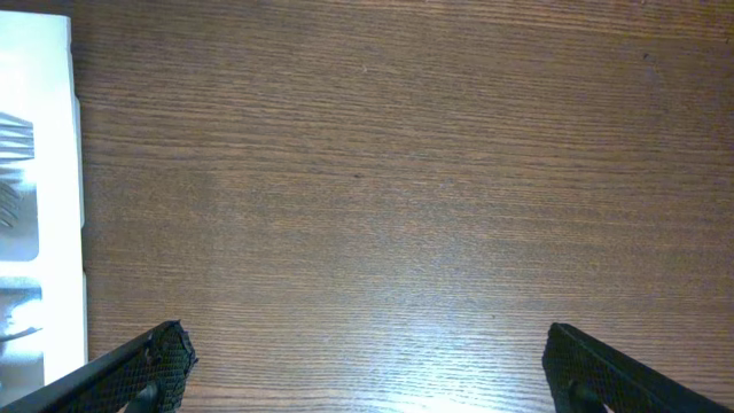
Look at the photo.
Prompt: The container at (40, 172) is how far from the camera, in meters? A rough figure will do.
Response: 0.17

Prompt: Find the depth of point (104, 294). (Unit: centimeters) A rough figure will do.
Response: 23

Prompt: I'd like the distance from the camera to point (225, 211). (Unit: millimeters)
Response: 232

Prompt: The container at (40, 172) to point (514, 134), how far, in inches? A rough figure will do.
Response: 10

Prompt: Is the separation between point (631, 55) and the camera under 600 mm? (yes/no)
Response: yes

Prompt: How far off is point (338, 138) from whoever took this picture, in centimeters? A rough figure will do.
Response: 23

